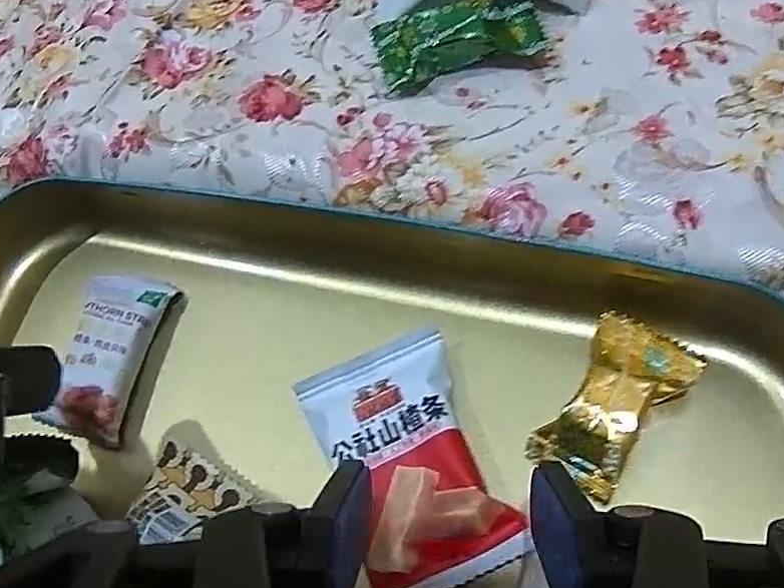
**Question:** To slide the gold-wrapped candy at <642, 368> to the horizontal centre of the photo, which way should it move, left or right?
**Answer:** left

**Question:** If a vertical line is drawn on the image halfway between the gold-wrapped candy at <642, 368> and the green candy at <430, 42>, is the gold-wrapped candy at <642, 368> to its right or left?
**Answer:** right

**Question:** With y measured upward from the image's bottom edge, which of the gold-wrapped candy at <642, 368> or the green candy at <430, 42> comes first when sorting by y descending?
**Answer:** the green candy

